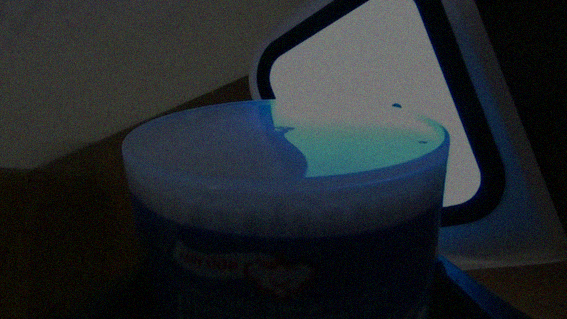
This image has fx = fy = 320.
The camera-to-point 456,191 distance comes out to 9.9 centimetres.
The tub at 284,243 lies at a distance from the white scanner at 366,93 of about 7.3 centimetres.
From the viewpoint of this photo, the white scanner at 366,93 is 11.3 centimetres away.
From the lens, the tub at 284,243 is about 5.7 centimetres away.
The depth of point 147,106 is 33.1 centimetres.
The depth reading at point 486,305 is 6.1 centimetres.
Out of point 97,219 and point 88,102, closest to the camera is point 88,102.
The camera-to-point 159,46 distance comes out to 21.3 centimetres.
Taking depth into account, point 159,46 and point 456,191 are 19.6 centimetres apart.
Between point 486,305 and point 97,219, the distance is 47.6 centimetres.
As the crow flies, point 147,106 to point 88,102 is 5.5 centimetres.
